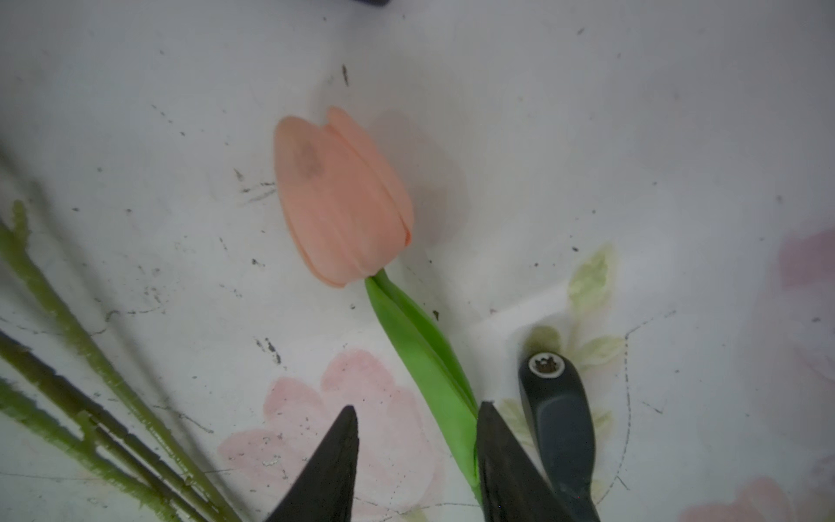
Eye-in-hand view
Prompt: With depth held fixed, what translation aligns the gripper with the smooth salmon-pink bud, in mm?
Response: 18 millimeters to the left / 66 millimeters up

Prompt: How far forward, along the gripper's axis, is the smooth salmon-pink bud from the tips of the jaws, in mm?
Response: 8 millimeters

